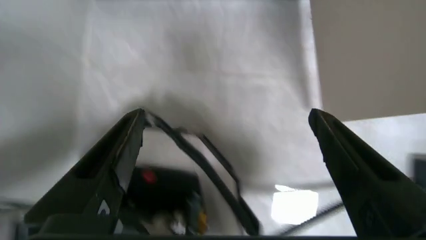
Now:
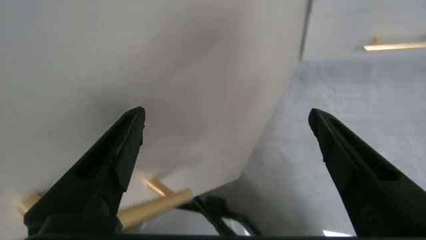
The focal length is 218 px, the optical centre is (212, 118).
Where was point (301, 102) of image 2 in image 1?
[302, 40]
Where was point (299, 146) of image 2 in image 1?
[299, 82]
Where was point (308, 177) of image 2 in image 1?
[306, 110]
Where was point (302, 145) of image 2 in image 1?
[301, 81]
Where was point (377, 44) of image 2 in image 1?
out of view
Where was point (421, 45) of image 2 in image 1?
out of view
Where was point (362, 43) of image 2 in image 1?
out of view
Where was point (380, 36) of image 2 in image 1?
out of view
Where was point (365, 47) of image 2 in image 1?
out of view
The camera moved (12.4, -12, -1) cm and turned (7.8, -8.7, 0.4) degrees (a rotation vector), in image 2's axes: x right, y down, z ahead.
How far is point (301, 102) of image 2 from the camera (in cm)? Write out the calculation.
Same point in image 1: (302, 40)
Lens distortion: small
Without the rotation = (302, 40) rotated by (-7.8, 8.7, -0.4) degrees = (339, 67)
Disparity in x = 339 - 301 = 38 px
Pixels from centre = 339 - 212 = 127 px
Depth = (focal length · move right - pixels from centre · move ahead) / disparity = (218 · 12.4 - 127 · (-1)) / 38 = (2703.2 - (-127)) / 38 = 2830.2 / 38 = 74.5 cm
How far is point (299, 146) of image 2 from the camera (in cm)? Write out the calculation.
Same point in image 1: (299, 82)
Lens distortion: small
Without the rotation = (299, 82) rotated by (-7.8, 8.7, -0.4) degrees = (338, 110)
Disparity in x = 338 - 299 = 39 px
Pixels from centre = 338 - 212 = 126 px
Depth = (focal length · move right - pixels from centre · move ahead) / disparity = (218 · 12.4 - 126 · (-1)) / 39 = (2703.2 - (-126)) / 39 = 2829.2 / 39 = 72.5 cm
